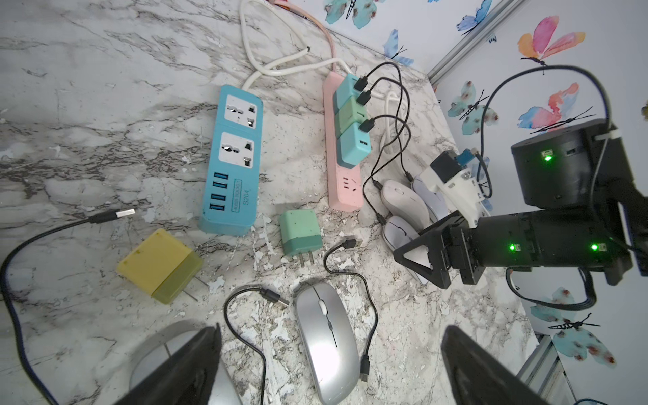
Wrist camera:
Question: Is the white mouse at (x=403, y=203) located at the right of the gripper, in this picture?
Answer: yes

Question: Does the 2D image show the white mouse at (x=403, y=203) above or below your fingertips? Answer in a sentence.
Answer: The white mouse at (x=403, y=203) appears above the fingertips in the 2D image.

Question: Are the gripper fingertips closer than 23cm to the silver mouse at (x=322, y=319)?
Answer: yes

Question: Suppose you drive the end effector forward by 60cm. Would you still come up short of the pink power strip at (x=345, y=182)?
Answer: no

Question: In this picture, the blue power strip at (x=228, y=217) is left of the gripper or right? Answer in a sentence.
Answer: To center on the blue power strip at (x=228, y=217), the arm must translate left.

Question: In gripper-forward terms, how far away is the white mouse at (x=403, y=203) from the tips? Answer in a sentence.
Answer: Along the gripper's pointing direction, the white mouse at (x=403, y=203) lies ahead of the fingertips by 0.274m.

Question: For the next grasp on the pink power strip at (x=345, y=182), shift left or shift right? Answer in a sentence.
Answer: Compared with the jaws, the pink power strip at (x=345, y=182) is off to the right.

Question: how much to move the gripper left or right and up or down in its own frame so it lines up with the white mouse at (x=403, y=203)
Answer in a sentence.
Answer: In the gripper's own frame, pointing the fingers straight at the white mouse at (x=403, y=203) calls for a shift of 0.127m right and 0.077m down.

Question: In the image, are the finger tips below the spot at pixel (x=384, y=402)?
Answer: No.

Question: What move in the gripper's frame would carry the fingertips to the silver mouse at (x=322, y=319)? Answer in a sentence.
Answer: Measured from the fingertips in the gripper's own frame, the silver mouse at (x=322, y=319) lies 0.005m left, 0.121m down and 0.102m forward.

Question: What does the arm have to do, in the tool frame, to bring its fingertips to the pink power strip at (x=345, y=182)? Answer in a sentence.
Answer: In the end effector's own frame, reaching the pink power strip at (x=345, y=182) takes a move of 0.026m right, 0.027m down and 0.236m forward.

